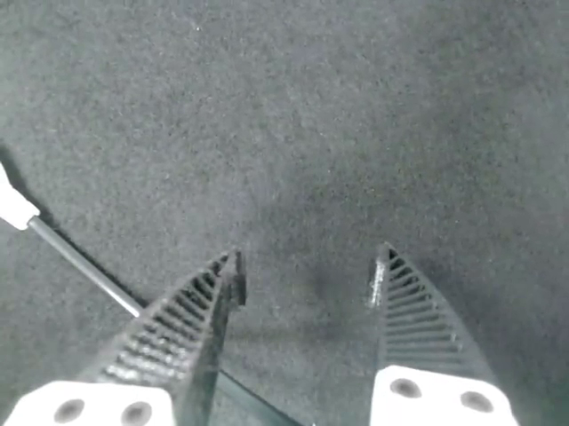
[request] How far back from the lens is point <278, 379>?
[reply] Approximately 148 mm
[request] Depth to point <68, 116>, please.
[reply] Approximately 164 mm
[request] Is the separation between point <324, 163> and the camera under 300 mm?
[reply] Yes
[request] What's the depth of point <268, 274> in this frame?
[reply] Approximately 152 mm
[request] Depth estimate for point <304, 27>, please.
[reply] Approximately 162 mm
[request] Camera-to-point <530, 172> range?
[reply] Approximately 150 mm
[request] How far is point <324, 163> from point <353, 366>?
[reply] Approximately 76 mm
